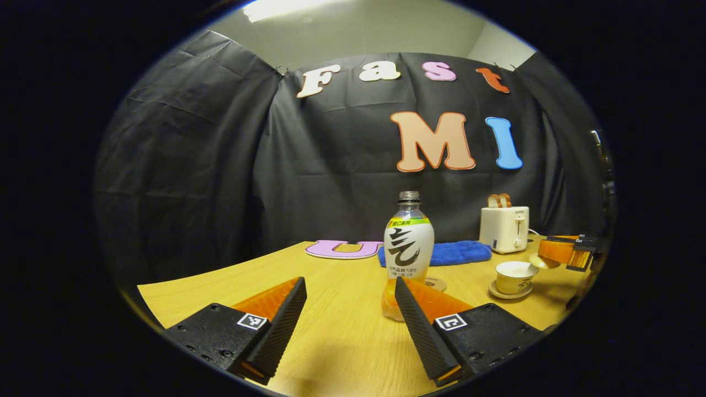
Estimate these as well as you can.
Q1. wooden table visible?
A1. Yep.

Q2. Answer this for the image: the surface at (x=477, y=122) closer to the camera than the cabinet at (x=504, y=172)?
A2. I'd need a view that shows the cabinet, and this one doesn't.

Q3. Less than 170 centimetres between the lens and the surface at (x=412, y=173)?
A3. Yep.

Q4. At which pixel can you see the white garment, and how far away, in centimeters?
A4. I can't spot any white garment.

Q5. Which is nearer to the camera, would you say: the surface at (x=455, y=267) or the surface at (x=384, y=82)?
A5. The surface at (x=455, y=267).

